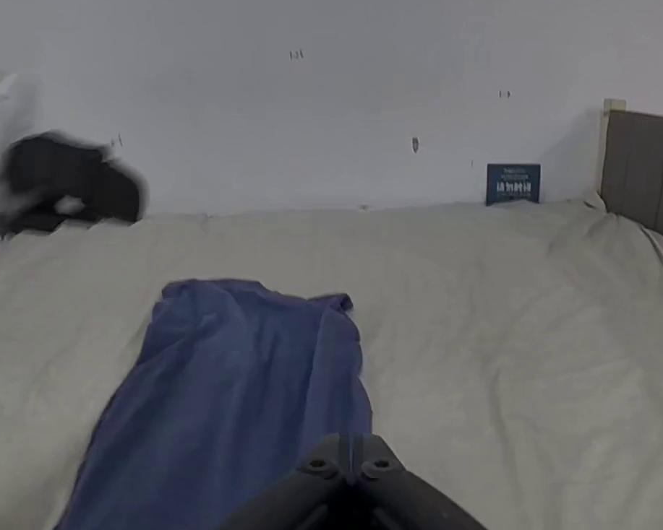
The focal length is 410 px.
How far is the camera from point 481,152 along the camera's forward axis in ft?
3.758

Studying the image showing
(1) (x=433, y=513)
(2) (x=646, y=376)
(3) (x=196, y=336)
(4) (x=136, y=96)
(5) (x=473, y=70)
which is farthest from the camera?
(4) (x=136, y=96)

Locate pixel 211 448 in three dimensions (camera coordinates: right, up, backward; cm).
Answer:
(-12.4, -18.6, -38.1)

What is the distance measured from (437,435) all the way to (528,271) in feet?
1.395

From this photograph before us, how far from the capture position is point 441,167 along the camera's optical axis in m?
1.176

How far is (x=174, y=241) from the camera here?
990 millimetres

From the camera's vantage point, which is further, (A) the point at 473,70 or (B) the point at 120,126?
(B) the point at 120,126

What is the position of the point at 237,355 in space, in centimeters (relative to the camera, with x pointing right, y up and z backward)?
(-12.2, -11.7, -51.6)

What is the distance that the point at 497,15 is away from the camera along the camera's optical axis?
0.979m

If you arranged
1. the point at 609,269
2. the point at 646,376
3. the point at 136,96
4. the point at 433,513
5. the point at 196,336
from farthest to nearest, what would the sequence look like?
the point at 136,96 > the point at 609,269 > the point at 196,336 > the point at 646,376 > the point at 433,513

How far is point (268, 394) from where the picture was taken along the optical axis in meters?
0.452

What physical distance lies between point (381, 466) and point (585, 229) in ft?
3.180

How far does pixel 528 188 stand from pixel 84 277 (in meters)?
1.242

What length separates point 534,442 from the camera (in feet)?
1.177

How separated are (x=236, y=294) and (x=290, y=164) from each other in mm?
663

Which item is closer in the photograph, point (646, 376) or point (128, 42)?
point (646, 376)

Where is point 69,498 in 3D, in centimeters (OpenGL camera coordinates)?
(-26.6, -23.3, -31.6)

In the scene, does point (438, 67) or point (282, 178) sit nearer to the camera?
point (438, 67)

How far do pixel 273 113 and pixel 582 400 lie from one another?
107.9 cm

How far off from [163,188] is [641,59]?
5.345ft

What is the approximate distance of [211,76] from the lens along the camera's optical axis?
3.706 feet

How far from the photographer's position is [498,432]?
0.380 m

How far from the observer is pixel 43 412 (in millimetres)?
425
